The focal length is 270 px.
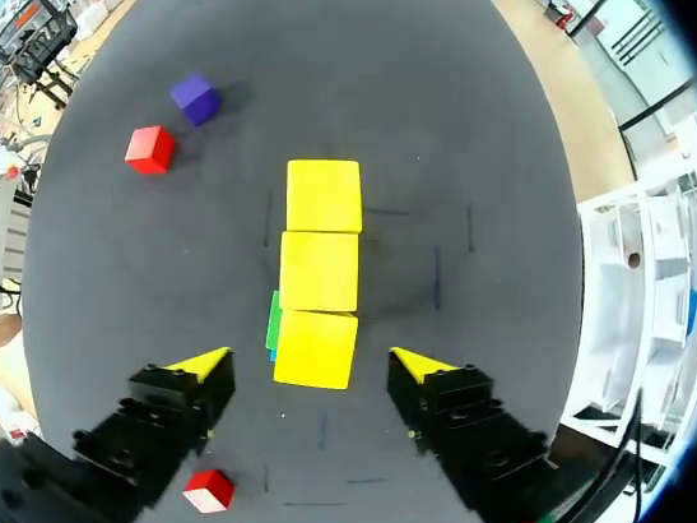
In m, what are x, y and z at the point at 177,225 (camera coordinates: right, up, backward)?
(-0.132, 0.028, -0.178)

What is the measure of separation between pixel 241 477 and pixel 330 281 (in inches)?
8.28

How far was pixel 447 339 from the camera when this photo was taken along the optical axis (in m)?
0.200

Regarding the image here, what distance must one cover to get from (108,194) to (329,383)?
24.8 cm

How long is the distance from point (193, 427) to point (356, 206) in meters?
0.099

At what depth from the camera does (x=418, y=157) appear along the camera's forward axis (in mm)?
211

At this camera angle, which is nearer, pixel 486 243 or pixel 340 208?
pixel 340 208

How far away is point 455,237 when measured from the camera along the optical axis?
8.20 inches

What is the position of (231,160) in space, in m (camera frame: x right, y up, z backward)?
(-0.092, 0.081, -0.188)

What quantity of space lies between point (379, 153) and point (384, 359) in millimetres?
160

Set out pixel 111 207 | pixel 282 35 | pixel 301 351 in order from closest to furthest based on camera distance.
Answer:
pixel 301 351
pixel 111 207
pixel 282 35

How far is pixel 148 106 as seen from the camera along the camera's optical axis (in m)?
0.180

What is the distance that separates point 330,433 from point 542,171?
1.089ft

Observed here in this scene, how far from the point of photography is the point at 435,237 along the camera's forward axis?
20.6 centimetres

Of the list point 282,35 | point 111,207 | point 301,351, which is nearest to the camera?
point 301,351

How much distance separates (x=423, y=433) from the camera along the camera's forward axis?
6.7 cm

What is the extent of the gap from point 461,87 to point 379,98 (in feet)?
0.347

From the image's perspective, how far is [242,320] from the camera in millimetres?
180

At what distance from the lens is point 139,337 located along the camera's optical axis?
0.165 m

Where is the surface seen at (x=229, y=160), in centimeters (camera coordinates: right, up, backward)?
(-9.3, 8.1, -18.8)

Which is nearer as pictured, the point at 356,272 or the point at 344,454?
the point at 356,272

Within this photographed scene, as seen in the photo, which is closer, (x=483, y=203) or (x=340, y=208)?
(x=340, y=208)

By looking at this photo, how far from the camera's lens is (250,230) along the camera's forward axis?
0.186m
